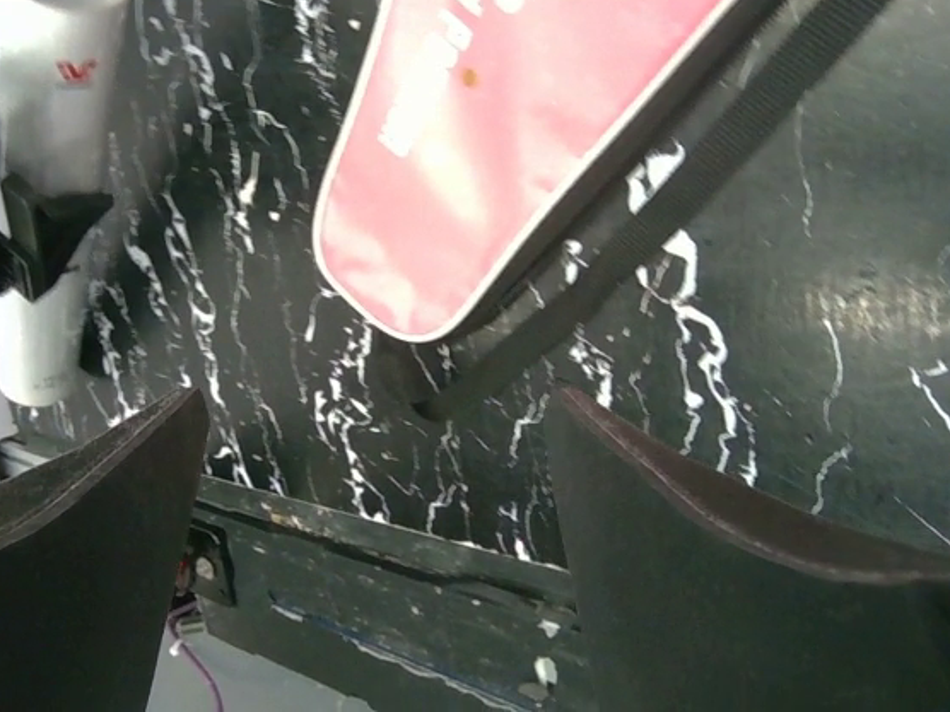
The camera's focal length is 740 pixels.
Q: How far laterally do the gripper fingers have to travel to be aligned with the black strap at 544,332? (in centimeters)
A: right 7.8
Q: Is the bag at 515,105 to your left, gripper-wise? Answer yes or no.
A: No
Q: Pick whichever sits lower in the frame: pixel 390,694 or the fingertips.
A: Pixel 390,694
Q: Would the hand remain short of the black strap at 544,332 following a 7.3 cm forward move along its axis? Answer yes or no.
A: Yes
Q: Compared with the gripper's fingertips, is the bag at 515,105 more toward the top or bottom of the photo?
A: Top
